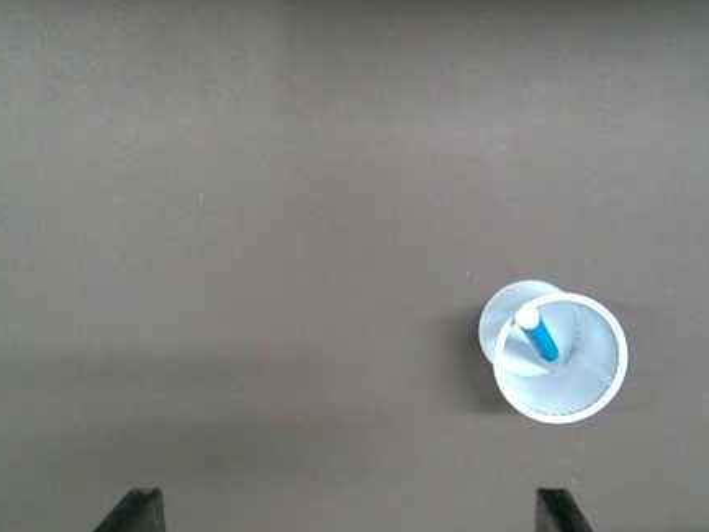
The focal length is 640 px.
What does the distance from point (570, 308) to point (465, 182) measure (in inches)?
5.04

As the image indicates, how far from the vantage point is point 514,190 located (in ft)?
1.64

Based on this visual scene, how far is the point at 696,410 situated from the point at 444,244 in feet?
0.83

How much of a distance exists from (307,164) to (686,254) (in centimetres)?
31.3

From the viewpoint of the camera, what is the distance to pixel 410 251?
1.667 feet

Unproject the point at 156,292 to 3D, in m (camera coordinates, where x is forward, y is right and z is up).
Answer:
(0.520, -0.160, -0.022)

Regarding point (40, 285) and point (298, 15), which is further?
point (40, 285)

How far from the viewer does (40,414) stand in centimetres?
53.6

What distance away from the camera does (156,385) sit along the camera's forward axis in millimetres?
529

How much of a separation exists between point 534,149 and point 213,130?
252 millimetres

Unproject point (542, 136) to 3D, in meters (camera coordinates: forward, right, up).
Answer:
(0.494, 0.148, 0.101)

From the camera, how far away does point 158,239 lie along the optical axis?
0.52 m

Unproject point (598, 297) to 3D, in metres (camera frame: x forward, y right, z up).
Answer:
(0.506, 0.198, -0.025)

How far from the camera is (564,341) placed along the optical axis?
19.50 inches

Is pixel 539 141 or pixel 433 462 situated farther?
pixel 433 462

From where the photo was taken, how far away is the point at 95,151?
50.9 cm

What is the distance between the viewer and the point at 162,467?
53.7cm

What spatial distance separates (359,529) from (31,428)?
290 mm

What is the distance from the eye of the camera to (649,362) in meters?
0.51

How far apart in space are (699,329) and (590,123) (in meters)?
0.19
